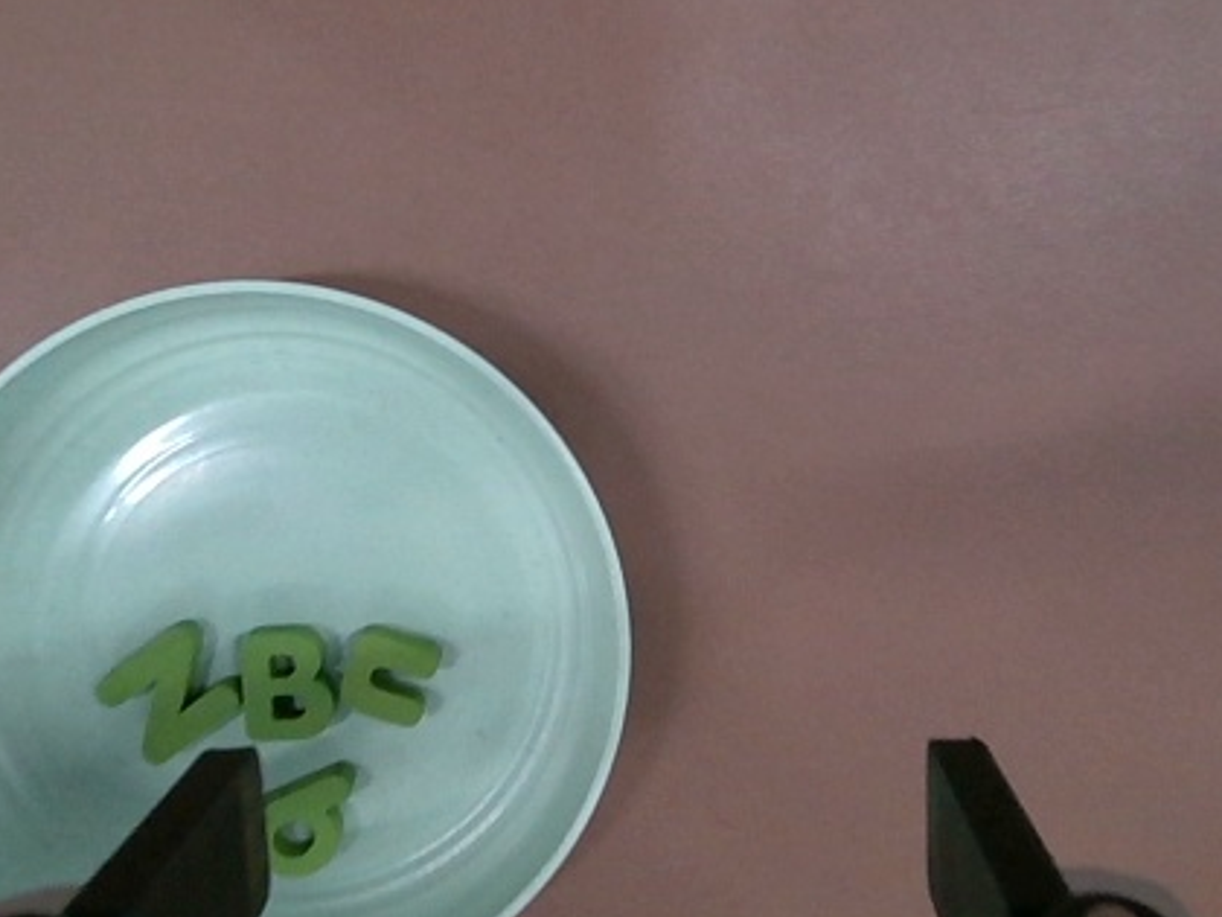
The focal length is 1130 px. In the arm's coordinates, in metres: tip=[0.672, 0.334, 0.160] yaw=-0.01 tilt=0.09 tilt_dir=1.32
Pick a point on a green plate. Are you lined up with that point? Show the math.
Green plate: pixel (240, 458)
Going straight down, the gripper lands at: (619, 557)
Gap right in the picture ≈ -0.106 m
Gap up in the picture ≈ 0.026 m
Picture right, in the arm's axes = (cos(yaw), sin(yaw)) = (cos(-0.01), sin(-0.01)) = (1.000, -0.010)
Picture up, in the arm's axes = (-sin(yaw), cos(yaw)) = (0.010, 1.000)
Move = gap right × picture right + gap up × picture up = -0.106 × (1.000, -0.010) + 0.026 × (0.010, 1.000) = (-0.106, 0.027) m
Target = tip + move = (0.672, 0.334) + (-0.106, 0.027) = (0.566, 0.361) m
Distance to move = √((-0.106)² + 0.027²) = 0.109 m
Lined up (within 0.02 m)? 0.109 ≥ 0.02, so no
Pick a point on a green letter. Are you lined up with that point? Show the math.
Green letter: pixel (167, 665)
Going straight down, the gripper lands at: (619, 557)
Gap right in the picture ≈ -0.127 m
Gap up in the picture ≈ -0.030 m
Picture right, in the arm's axes = (cos(yaw), sin(yaw)) = (cos(-0.01), sin(-0.01)) = (1.000, -0.010)
Picture up, in the arm's axes = (-sin(yaw), cos(yaw)) = (0.010, 1.000)
Move = gap right × picture right + gap up × picture up = -0.127 × (1.000, -0.010) + (-0.030) × (0.010, 1.000) = (-0.127, -0.029) m
Target = tip + move = (0.672, 0.334) + (-0.127, -0.029) = (0.545, 0.305) m
Distance to move = √((-0.127)² + (-0.029)²) = 0.130 m
Lined up (within 0.02 m)? 0.130 ≥ 0.02, so no
